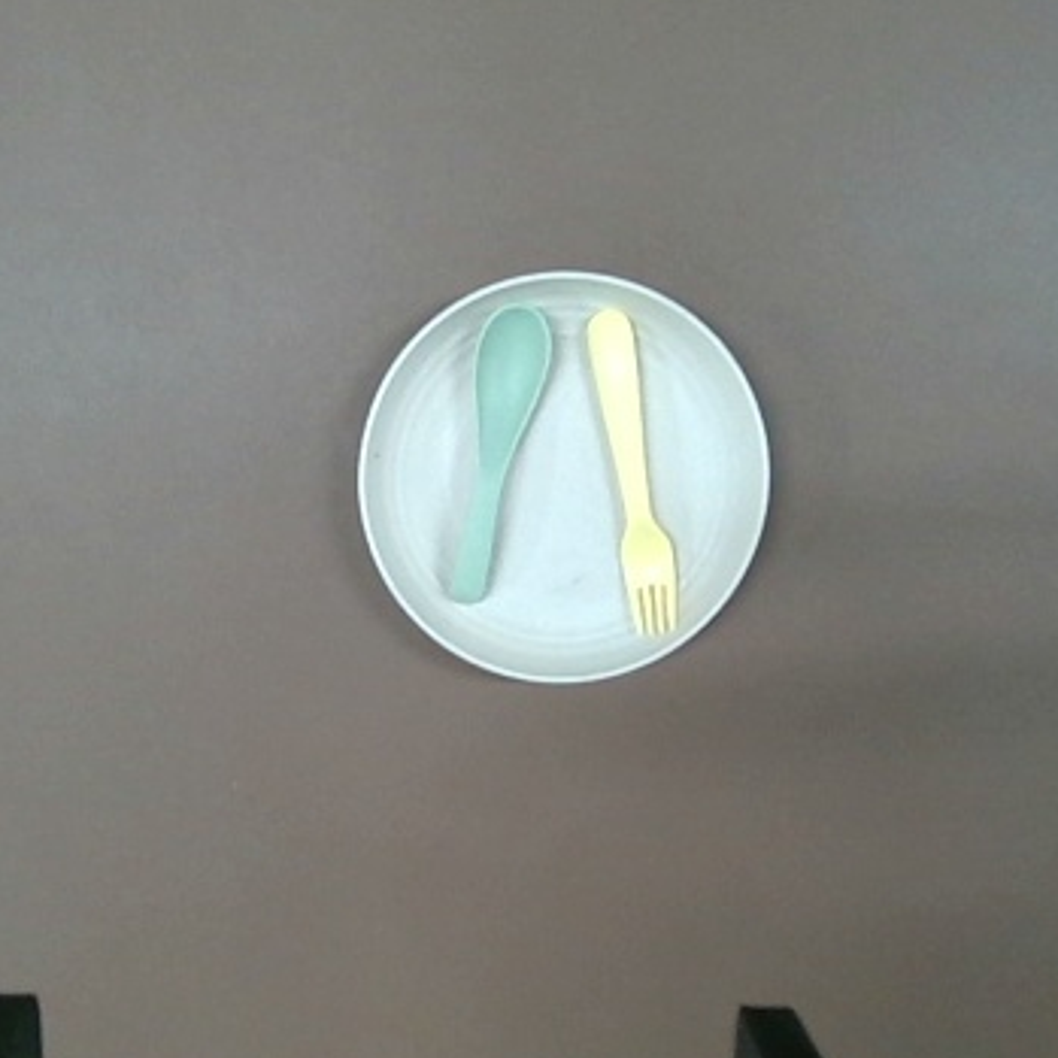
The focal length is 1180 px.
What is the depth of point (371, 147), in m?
0.565
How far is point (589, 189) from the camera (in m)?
0.568
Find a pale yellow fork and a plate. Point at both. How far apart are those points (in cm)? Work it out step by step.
Pale yellow fork: pixel (647, 553), depth ≈ 59.0 cm
Plate: pixel (553, 616), depth ≈ 60.3 cm
Difference in the image plane ≈ 5.6 cm
Depth difference = 60.3 - 59.0 = 1.3 cm
Distance = sqrt(difference in the image plane^2 + depth difference^2) = sqrt(5.6^2 + 1.3^2) = 5.7 cm
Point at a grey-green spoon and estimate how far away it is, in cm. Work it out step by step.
Position in the image: (510, 359)
Opposite edges: (486, 593), (520, 307)
Size in pixels = sqrt((520 - 486)^2 + (593 - 307)^2) = 288 px
Real size ≈ 14.2 cm
Depth = focal length * real size / size in pixels = 1180 * 14.2 / 288 = 58.2 cm
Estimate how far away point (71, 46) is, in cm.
55.7
